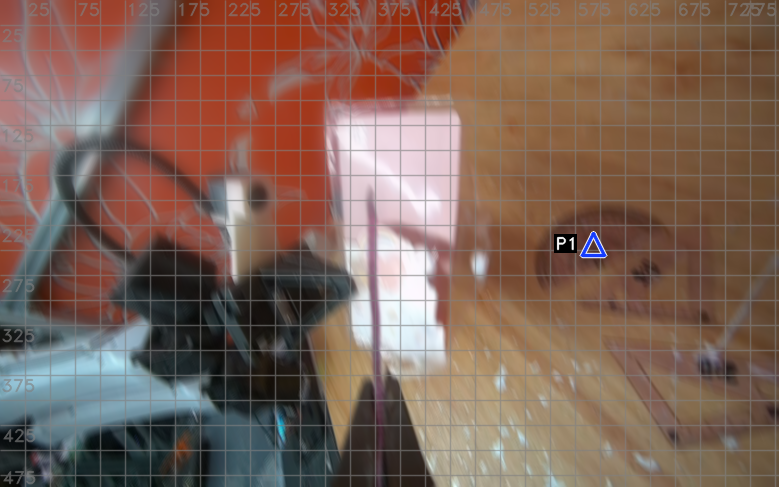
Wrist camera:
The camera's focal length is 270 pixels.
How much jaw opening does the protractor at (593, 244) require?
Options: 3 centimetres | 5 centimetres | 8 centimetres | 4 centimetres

5 centimetres

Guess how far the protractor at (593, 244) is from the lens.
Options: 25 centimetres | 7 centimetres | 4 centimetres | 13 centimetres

25 centimetres

